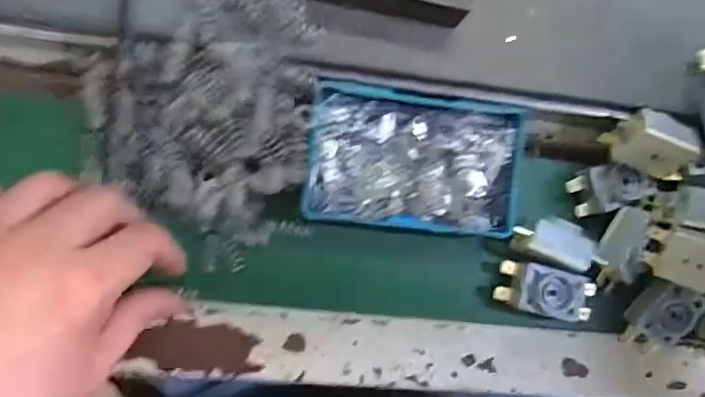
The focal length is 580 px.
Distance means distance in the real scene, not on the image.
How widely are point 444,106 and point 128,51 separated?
0.529 feet

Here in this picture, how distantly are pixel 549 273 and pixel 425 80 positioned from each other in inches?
5.01

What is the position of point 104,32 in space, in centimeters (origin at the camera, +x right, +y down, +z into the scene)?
(-11.7, -7.8, 28.0)

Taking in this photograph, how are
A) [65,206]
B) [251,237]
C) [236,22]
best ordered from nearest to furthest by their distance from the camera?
1. [65,206]
2. [236,22]
3. [251,237]

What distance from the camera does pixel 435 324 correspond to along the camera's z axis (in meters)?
0.328

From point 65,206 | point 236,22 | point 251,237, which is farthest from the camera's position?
point 251,237

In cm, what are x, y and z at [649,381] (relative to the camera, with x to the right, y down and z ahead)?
(18.1, 11.2, 34.2)

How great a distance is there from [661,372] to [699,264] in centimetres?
8.1

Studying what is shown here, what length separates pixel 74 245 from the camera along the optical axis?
23.0 centimetres

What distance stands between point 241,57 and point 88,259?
118 millimetres

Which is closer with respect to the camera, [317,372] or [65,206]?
[65,206]

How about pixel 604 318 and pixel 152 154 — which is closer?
pixel 152 154

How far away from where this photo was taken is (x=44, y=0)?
0.277 meters

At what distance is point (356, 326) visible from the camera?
0.320 metres

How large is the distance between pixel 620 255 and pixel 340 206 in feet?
0.539

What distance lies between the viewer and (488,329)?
0.330 m

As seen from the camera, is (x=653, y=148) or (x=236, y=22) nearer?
(x=236, y=22)

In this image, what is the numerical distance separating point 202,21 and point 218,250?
116 mm

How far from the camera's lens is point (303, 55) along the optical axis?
0.953 ft

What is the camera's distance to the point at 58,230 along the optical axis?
23.3 cm

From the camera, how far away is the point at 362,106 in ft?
1.021

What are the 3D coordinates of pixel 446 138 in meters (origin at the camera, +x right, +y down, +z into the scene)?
(0.052, -0.033, 0.318)

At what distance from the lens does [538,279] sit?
0.320 meters
